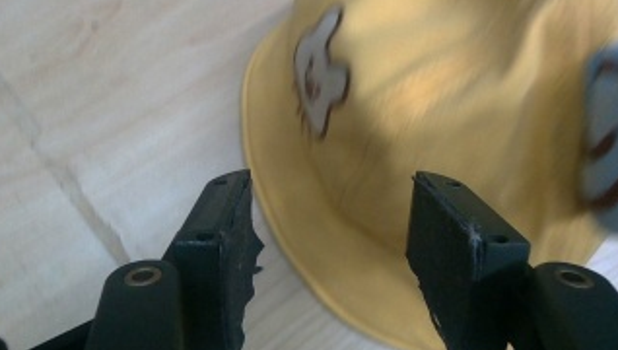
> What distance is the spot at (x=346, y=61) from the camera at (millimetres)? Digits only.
145
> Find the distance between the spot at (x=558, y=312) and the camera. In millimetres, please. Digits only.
61
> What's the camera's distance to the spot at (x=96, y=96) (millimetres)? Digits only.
235
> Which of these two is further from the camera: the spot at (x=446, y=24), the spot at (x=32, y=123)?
spot at (x=32, y=123)
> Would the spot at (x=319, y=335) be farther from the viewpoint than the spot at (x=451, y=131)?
yes
